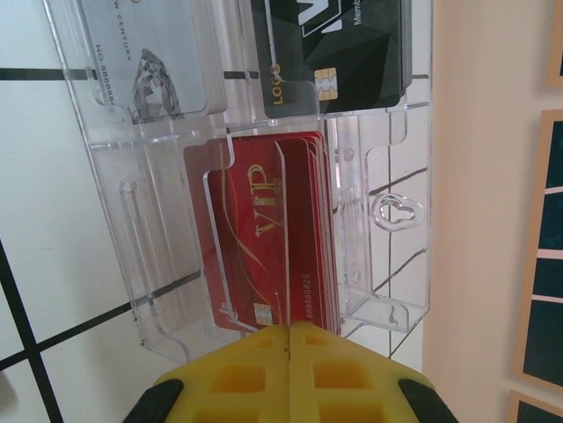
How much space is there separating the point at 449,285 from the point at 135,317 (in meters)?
0.415

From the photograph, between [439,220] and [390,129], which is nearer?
[390,129]

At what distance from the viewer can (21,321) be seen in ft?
0.420

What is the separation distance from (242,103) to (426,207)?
0.304m

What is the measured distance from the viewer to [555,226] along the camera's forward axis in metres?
0.369

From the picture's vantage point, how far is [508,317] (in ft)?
1.389

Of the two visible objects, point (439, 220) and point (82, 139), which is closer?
point (82, 139)

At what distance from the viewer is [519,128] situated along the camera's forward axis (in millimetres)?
365

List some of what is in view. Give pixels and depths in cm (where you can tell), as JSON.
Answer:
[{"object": "clear tray", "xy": [386, 263]}, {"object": "wooden back wall", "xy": [484, 220], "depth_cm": 41.0}, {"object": "red credit cards", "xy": [255, 230], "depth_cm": 13.8}]

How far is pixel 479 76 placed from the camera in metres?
0.374

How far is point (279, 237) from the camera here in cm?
13.4

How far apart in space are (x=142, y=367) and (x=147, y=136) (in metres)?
0.109

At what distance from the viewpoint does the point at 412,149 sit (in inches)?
14.46

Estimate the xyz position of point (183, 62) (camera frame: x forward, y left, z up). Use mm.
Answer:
(112, 32, 49)

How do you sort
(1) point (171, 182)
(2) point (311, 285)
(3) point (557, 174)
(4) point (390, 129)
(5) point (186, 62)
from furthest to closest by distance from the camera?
(3) point (557, 174)
(4) point (390, 129)
(1) point (171, 182)
(2) point (311, 285)
(5) point (186, 62)

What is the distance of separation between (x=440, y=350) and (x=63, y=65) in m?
0.534

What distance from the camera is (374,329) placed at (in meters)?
0.355

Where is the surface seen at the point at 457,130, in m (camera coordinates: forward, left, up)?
(0.400, -0.205, 0.098)
